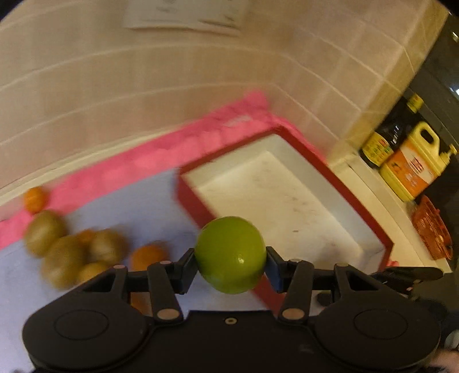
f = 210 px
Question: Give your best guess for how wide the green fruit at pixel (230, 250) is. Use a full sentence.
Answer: The width of the green fruit at pixel (230, 250) is 1.7 in.

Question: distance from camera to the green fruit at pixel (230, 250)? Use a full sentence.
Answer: The picture puts the green fruit at pixel (230, 250) at a depth of 4.7 in.

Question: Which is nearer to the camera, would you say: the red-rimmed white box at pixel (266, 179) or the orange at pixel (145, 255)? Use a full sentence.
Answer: In this photo, of the red-rimmed white box at pixel (266, 179) and the orange at pixel (145, 255), the one closer to the camera is the orange.

